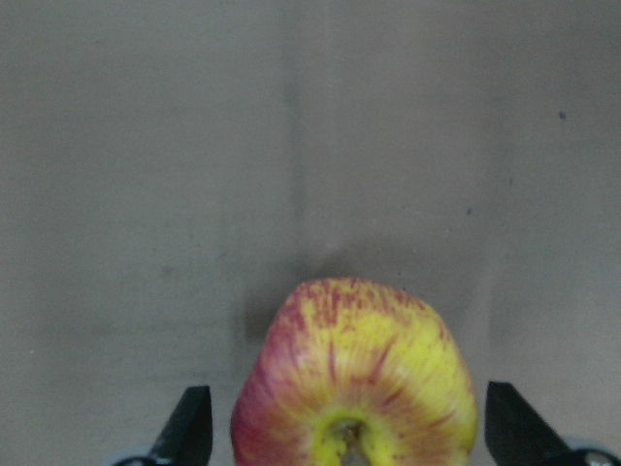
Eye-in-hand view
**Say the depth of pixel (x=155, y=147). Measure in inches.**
It's about 6.3in away.

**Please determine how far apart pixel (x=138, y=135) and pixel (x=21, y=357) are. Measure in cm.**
Approximately 9.5cm.

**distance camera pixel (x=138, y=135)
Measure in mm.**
Roughly 161mm.

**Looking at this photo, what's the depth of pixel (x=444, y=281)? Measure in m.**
Roughly 0.164m from the viewpoint.

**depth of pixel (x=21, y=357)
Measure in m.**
Roughly 0.168m from the viewpoint.

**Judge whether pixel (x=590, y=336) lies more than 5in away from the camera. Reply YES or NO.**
YES

